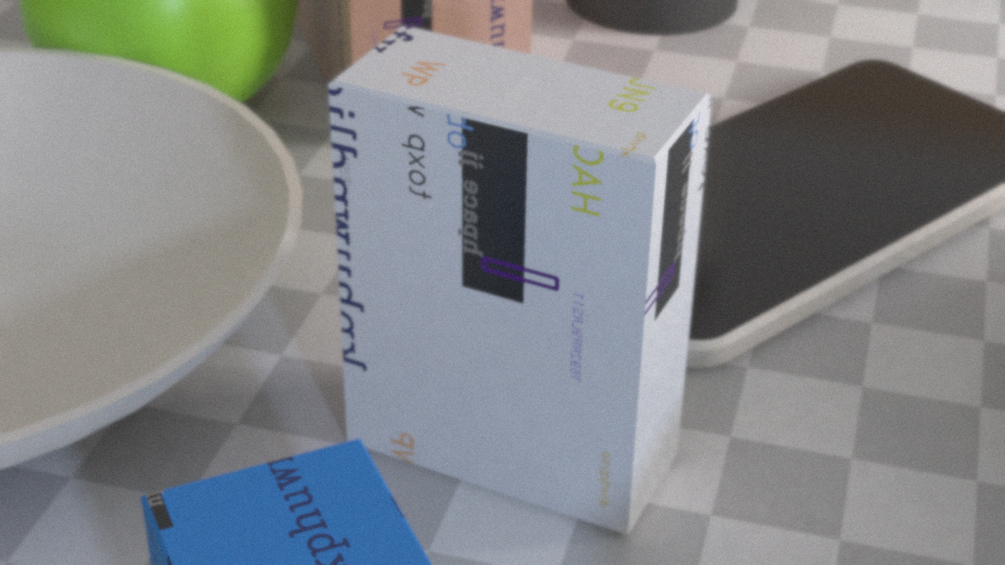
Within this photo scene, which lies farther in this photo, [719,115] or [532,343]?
[719,115]

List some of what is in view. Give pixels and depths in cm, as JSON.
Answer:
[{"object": "box", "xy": [517, 268], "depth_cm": 31.1}]

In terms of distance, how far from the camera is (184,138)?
422 mm

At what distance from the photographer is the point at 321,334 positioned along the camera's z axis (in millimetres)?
393

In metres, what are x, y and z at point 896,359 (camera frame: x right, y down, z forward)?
(0.095, 0.019, 0.388)

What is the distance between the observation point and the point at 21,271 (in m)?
0.41

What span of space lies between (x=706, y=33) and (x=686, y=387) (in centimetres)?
19.4

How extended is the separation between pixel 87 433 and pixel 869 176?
0.749 ft

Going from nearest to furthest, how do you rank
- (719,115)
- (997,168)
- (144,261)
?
(144,261) < (997,168) < (719,115)

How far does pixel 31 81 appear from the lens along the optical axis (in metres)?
0.44

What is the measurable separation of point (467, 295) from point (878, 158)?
0.18 metres

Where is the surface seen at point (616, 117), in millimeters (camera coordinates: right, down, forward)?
(21, -30, 297)

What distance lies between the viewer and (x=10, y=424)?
357mm

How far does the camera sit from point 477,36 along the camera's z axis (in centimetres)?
46.3

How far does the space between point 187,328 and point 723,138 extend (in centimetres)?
16.9

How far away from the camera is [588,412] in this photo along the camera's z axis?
322mm

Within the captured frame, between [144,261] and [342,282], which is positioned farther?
[144,261]

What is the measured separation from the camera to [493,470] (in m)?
0.34
